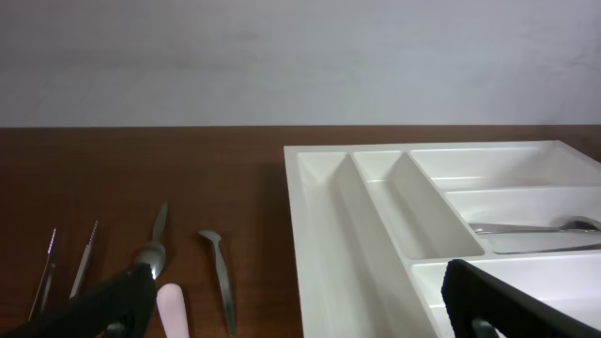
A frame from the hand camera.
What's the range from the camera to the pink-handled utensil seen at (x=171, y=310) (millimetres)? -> The camera is 265 mm from the pink-handled utensil seen at (x=171, y=310).
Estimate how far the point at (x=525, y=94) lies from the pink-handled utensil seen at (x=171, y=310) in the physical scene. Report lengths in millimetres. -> Roughly 738 mm in a straight line.
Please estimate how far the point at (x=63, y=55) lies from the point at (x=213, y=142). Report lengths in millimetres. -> It comes to 296 mm.
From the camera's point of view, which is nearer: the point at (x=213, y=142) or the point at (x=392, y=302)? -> The nearer one is the point at (x=392, y=302).
